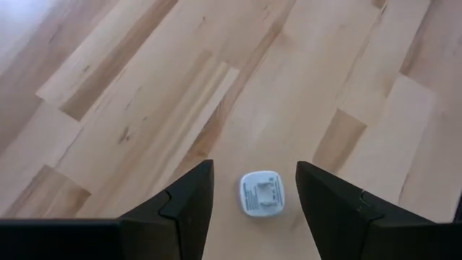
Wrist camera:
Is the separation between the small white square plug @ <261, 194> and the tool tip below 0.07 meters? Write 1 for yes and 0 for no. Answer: 1
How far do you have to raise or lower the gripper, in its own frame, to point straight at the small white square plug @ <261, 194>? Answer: 0.036 meters down
